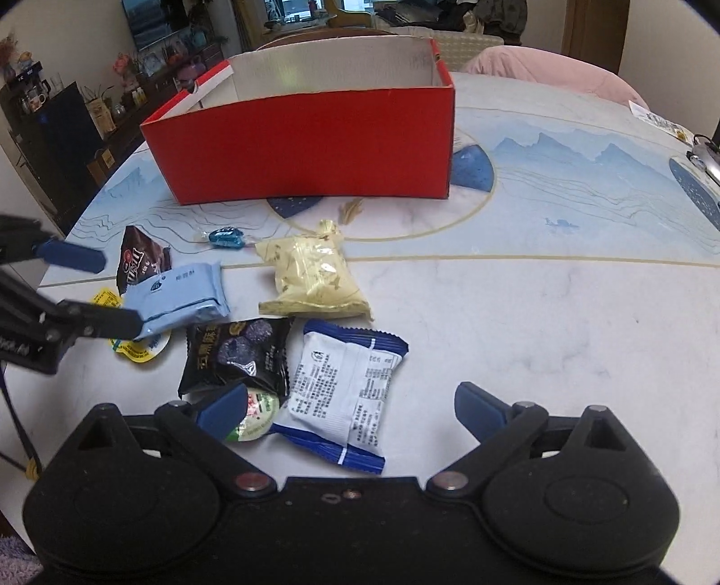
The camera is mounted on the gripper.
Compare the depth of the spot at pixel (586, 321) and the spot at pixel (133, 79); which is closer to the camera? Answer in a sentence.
Between the spot at pixel (586, 321) and the spot at pixel (133, 79), the lens is nearest to the spot at pixel (586, 321).
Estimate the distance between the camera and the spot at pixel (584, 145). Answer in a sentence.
The spot at pixel (584, 145) is at a depth of 0.339 m.
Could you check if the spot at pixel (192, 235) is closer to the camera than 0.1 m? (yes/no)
No
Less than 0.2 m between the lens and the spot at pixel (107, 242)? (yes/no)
No
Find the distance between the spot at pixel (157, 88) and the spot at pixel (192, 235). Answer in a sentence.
The spot at pixel (157, 88) and the spot at pixel (192, 235) sit about 3.267 m from each other.
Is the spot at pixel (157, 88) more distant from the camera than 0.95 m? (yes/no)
Yes
